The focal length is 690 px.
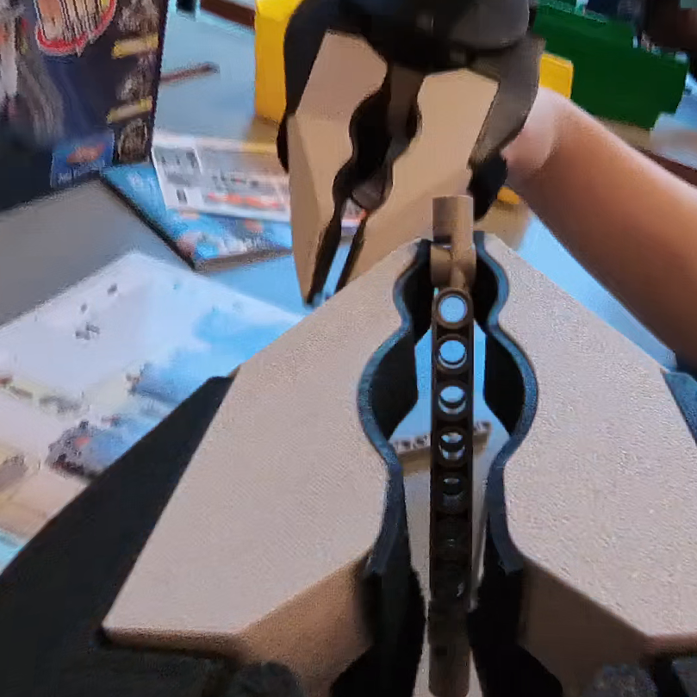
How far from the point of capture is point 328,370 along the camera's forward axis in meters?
0.099

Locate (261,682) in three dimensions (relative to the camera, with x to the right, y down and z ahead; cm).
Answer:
(-0.7, 2.8, 6.4)

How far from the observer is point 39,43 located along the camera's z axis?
39.5cm

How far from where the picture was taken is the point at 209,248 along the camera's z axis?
17.24 inches

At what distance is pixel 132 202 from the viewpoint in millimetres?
467

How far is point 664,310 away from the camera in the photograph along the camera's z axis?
36.3cm

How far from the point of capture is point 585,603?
6.5cm

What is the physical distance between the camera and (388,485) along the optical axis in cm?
8.1

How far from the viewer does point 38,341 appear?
34.7 cm

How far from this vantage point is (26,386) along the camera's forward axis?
1.046 ft
